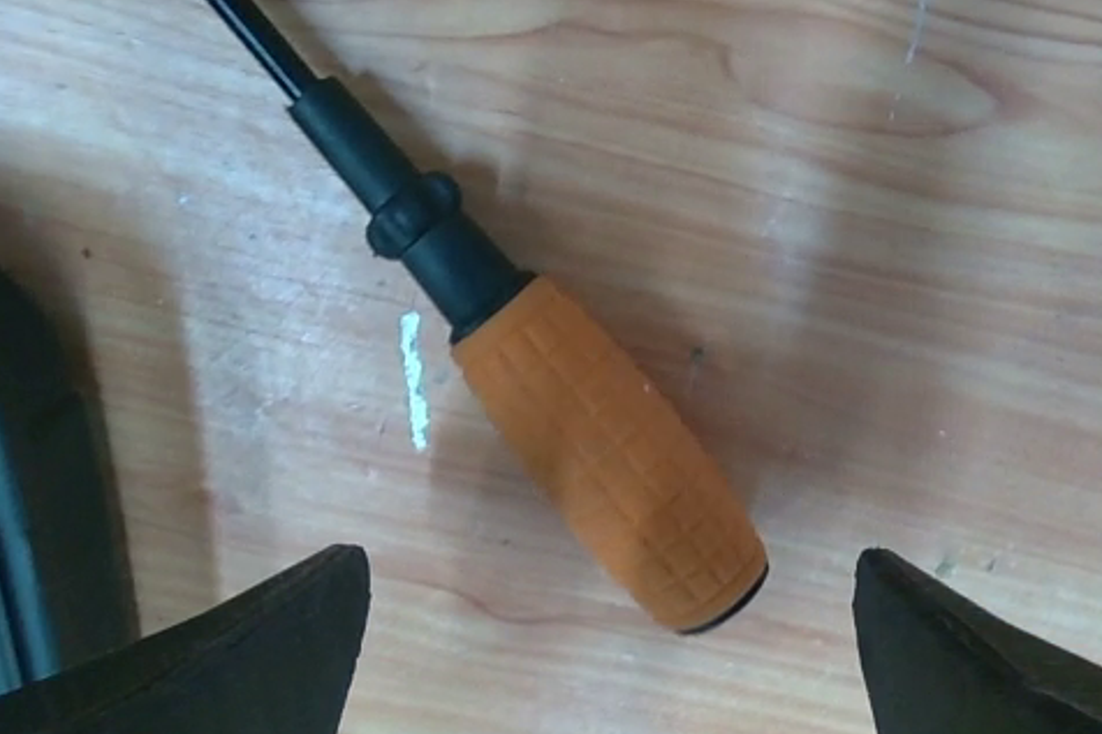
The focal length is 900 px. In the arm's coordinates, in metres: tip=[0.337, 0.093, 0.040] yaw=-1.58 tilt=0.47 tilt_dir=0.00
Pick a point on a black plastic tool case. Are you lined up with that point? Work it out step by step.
Black plastic tool case: pixel (21, 596)
Spot straight below the gripper: (607, 570)
Gap right in the image ≈ -0.095 m
Gap up in the image ≈ -0.001 m
Image right, in the arm's axes = (cos(yaw), sin(yaw)) = (cos(-1.58), sin(-1.58)) = (-0.009, -1.000)
Image up, in the arm's axes = (-sin(yaw), cos(yaw)) = (1.000, -0.009)
Move = gap right × image right + gap up × image up = -0.095 × (-0.009, -1.000) + (-0.001) × (1.000, -0.009) = (0.000, 0.095) m
New position = tip + move = (0.337, 0.093) + (0.000, 0.095) = (0.337, 0.188) m
Distance to move = √(0.000² + 0.095²) = 0.095 m
Lined up (within 0.02 m)? 0.095 ≥ 0.02, so no
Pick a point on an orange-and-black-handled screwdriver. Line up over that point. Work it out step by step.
Orange-and-black-handled screwdriver: pixel (598, 436)
Spot straight below the gripper: (607, 570)
Gap right in the image ≈ -0.001 m
Gap up in the image ≈ 0.024 m
Image right, in the arm's axes = (cos(yaw), sin(yaw)) = (cos(-1.58), sin(-1.58)) = (-0.009, -1.000)
Image up, in the arm's axes = (-sin(yaw), cos(yaw)) = (1.000, -0.009)
Move = gap right × image right + gap up × image up = -0.001 × (-0.009, -1.000) + 0.024 × (1.000, -0.009) = (0.024, 0.001) m
New position = tip + move = (0.337, 0.093) + (0.024, 0.001) = (0.361, 0.094) m
Distance to move = √(0.024² + 0.001²) = 0.024 m
Lined up to begin with (within 0.02 m)? 0.024 ≥ 0.02, so no
